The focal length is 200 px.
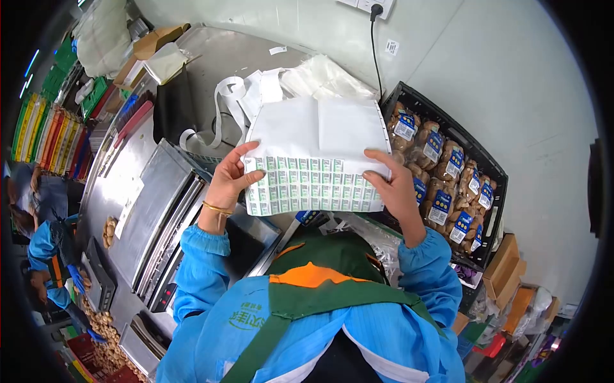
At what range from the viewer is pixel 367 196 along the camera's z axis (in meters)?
0.359

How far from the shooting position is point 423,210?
53.1 centimetres

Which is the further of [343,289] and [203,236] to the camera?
[203,236]

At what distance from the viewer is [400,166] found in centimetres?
29.6

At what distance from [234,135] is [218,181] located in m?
0.365

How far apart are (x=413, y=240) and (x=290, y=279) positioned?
0.227 metres

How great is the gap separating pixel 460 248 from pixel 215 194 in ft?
2.367

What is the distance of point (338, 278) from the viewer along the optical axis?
0.253 m

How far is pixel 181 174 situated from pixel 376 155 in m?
0.461

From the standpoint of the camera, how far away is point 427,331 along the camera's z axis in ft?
0.470

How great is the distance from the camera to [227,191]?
1.029ft

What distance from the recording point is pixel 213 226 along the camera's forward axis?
0.328 metres

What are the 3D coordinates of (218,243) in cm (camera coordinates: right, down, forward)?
(-16.0, 10.1, 33.0)

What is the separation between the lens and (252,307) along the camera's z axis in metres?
0.201

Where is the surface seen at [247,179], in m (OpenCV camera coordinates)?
(-0.098, -0.016, 0.332)

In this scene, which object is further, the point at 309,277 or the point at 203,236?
the point at 203,236

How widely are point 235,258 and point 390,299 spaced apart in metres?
0.407

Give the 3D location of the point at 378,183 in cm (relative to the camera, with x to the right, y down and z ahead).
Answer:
(12.6, -0.9, 31.5)

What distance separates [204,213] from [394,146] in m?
0.516

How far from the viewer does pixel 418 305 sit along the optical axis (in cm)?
20.0
